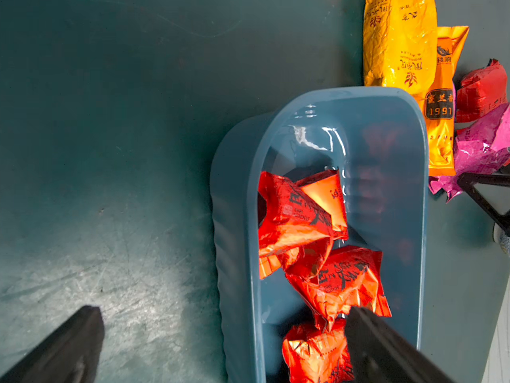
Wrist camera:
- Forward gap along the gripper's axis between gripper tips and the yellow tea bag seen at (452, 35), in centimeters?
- 21.0 cm
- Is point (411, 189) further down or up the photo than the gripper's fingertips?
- up
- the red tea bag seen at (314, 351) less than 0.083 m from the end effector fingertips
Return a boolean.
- false
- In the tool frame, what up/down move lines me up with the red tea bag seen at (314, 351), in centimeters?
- 11.6 cm down
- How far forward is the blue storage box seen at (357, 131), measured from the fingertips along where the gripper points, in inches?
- 5.8 in
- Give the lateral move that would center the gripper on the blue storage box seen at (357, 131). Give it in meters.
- 0.108 m right
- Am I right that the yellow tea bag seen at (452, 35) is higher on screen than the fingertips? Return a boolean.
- true
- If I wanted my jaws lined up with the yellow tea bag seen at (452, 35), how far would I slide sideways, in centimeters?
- 20.9 cm right
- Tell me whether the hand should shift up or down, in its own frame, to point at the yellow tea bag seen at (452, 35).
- up
